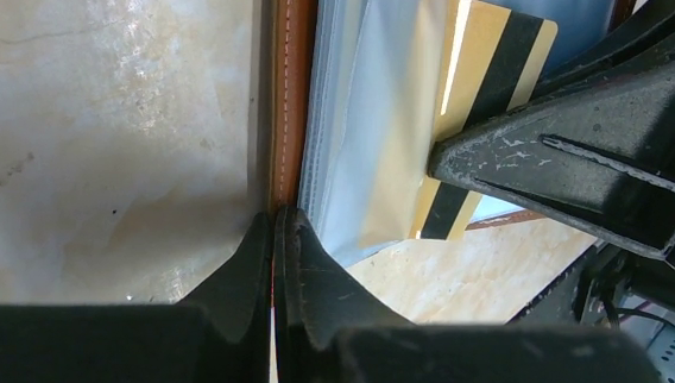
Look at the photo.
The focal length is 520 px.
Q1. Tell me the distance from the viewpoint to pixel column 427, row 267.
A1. 23.9 cm

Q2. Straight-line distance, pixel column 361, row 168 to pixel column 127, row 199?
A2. 7.1 cm

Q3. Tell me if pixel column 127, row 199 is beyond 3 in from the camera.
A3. Yes

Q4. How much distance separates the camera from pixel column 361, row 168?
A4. 15.9 cm

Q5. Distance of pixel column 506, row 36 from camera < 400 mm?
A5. Yes

